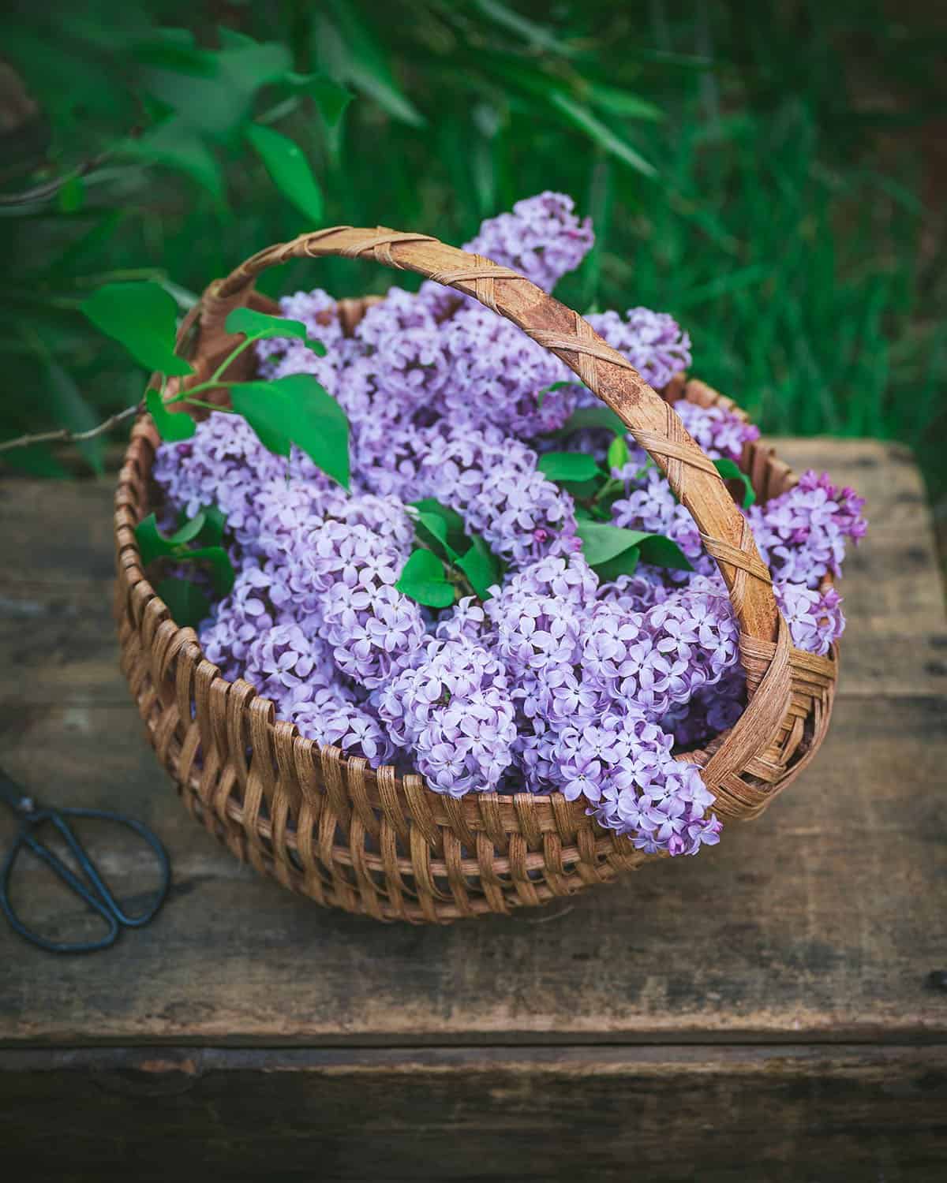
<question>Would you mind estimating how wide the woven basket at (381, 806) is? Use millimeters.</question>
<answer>About 362 millimeters</answer>
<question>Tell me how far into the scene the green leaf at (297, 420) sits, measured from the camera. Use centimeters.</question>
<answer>About 83.5 centimeters</answer>
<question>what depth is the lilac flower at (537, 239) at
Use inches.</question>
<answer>About 38.4 inches</answer>
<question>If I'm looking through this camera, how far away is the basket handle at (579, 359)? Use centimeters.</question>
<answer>About 80.3 centimeters</answer>
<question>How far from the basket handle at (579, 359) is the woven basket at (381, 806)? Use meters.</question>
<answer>About 0.246 meters</answer>
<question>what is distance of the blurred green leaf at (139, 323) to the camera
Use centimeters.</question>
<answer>About 83.8 centimeters</answer>
